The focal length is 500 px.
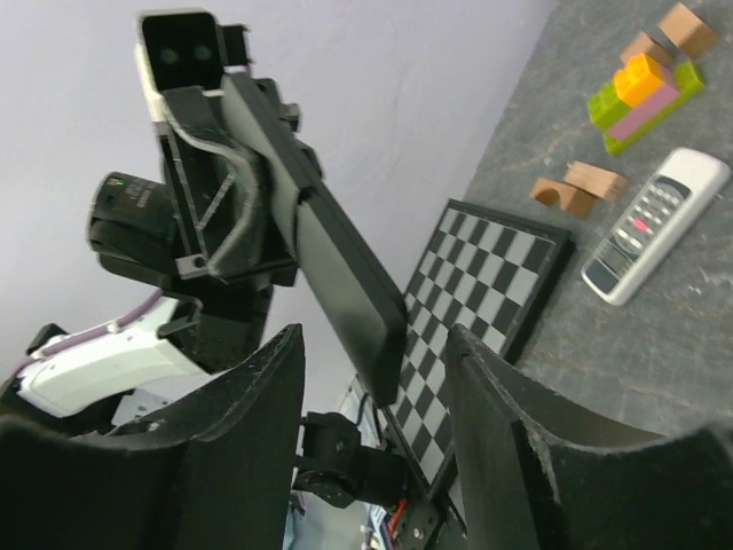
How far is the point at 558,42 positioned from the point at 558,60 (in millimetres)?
38

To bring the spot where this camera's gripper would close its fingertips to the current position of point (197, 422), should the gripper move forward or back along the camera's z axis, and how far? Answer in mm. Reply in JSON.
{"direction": "back", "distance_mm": 72}

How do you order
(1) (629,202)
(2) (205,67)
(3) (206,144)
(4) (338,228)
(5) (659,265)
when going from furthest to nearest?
1. (1) (629,202)
2. (5) (659,265)
3. (2) (205,67)
4. (3) (206,144)
5. (4) (338,228)

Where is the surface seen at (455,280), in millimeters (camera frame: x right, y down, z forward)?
(117, 7, 648)

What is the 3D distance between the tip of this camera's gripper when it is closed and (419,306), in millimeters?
573

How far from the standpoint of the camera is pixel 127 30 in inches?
27.27

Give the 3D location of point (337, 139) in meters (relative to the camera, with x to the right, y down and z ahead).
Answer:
(-0.046, -0.216, 0.791)

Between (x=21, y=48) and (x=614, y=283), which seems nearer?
(x=614, y=283)

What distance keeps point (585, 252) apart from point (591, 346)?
98 millimetres

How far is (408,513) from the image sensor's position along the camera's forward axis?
0.56 meters

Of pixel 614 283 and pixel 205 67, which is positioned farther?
pixel 614 283

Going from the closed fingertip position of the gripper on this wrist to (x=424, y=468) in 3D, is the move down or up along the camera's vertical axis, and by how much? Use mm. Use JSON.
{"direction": "down", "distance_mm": 197}

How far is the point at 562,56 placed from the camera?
653 mm

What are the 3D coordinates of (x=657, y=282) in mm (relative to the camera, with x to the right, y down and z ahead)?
(229, 6, 380)

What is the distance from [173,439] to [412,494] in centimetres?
55.4

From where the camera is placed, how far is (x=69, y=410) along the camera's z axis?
46.0 cm

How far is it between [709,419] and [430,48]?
67.1 cm

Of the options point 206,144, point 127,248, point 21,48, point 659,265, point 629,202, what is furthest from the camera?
point 21,48

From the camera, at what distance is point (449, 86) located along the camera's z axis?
2.650 ft

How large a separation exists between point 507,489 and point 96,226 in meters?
0.32

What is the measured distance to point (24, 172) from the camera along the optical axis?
0.71 meters

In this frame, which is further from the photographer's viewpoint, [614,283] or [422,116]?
[422,116]

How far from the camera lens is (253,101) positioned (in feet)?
0.64

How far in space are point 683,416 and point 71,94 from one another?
805mm

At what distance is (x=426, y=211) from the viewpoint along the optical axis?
2.791 feet

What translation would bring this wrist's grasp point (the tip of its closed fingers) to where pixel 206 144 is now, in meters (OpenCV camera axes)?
(-0.071, -0.073, 0.066)

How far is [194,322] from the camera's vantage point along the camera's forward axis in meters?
0.37
